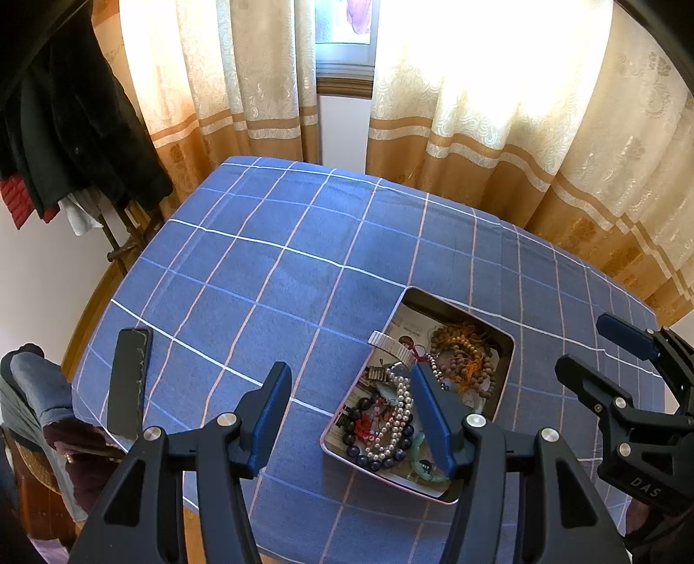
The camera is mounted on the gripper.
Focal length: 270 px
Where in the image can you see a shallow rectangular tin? 505,347
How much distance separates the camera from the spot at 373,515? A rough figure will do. 21 cm
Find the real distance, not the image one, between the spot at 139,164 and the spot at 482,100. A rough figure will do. 111 cm
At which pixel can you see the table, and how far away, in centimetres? 269,269, 36 cm
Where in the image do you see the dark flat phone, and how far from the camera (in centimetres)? 129,382, 26 cm
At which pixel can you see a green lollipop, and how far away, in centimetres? no green lollipop visible
